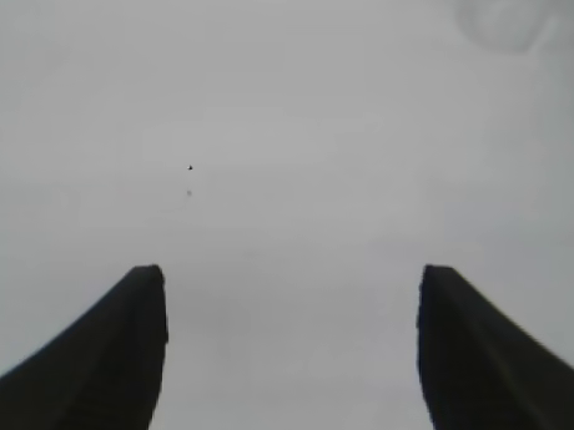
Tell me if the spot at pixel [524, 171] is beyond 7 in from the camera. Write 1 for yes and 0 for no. 1
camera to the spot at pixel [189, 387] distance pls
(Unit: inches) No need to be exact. around 14 in
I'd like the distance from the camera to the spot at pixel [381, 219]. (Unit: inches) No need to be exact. around 15 in
